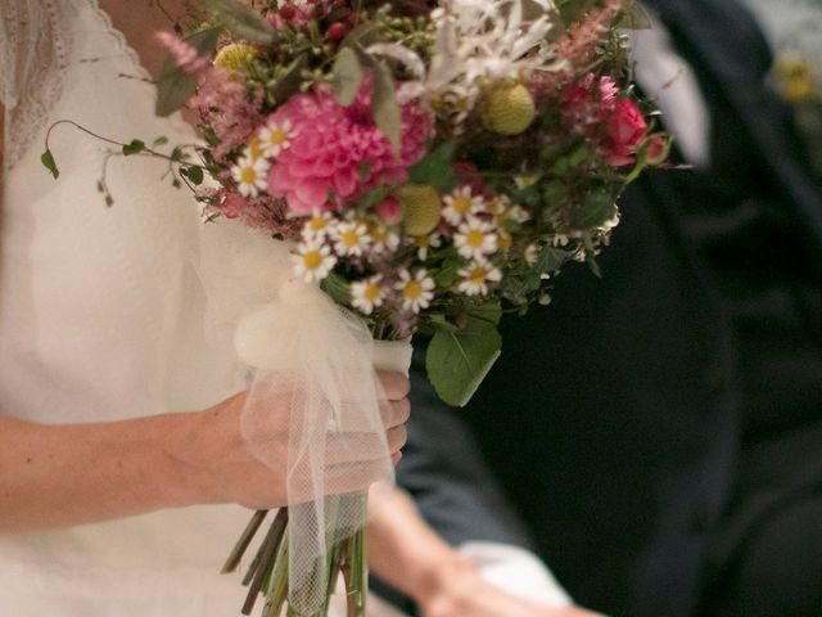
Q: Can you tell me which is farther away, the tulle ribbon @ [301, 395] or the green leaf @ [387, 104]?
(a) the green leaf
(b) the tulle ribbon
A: (b)
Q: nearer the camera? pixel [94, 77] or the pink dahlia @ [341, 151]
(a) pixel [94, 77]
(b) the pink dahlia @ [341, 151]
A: (b)
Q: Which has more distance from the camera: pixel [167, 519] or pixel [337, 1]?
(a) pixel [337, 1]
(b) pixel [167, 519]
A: (b)
